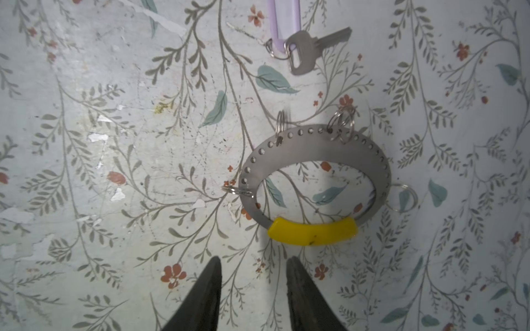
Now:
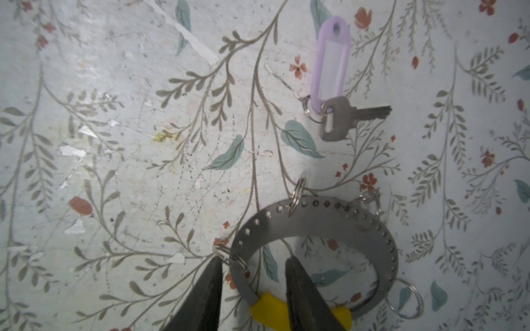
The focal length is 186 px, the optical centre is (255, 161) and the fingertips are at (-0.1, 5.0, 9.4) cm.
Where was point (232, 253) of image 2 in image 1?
[241, 190]
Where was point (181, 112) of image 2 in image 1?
[169, 84]
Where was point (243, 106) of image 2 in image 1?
[217, 65]
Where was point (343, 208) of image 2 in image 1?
[326, 131]
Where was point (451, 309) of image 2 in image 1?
[453, 202]
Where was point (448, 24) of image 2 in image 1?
out of view
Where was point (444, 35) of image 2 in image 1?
out of view
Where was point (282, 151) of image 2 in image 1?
[261, 95]
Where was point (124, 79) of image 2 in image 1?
[118, 69]
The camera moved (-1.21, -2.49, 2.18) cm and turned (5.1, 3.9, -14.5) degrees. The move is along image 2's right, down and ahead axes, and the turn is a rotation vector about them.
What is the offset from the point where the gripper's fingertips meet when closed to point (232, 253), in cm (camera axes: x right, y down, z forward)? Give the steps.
Match in image 1: (241, 190)
Lens distortion: small
Corrected for the turn = (241, 190) rotated by (-5.1, -3.9, 14.5) degrees = (219, 201)
Parallax in y = 201 - 253 = -52 px
Pixels from centre = 201 - 161 = 40 px
Depth = (focal length × move down - pixels from centre × move ahead) / parallax = (186 × (-2.49) - 40 × 2.18) / (-52) = (-463.14 - 87.2) / (-52) = -550.34 / (-52) = 10.6 cm
Right of the camera ≈ -1.3 cm
Down from the camera ≈ 4.9 cm
Offset = (right, down, depth) - fingertips = (-1.3, 4.9, 10.6) - (-0.1, 5.0, 9.4) = (-1.2, -0.1, 1.2) cm
Between the fingers? maybe
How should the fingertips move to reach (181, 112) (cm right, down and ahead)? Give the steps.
Match in image 1: (169, 84)
Lens distortion: small, but non-square pixels can throw off triangulation
Estimated depth ≈ 9.8 cm
Right of the camera ≈ -3.9 cm
Down from the camera ≈ -2.4 cm
Offset = (right, down, depth) - fingertips = (-3.9, -2.4, 9.8) - (-0.1, 5.0, 9.4) = (-3.8, -7.4, 0.4) cm
Between the fingers? no
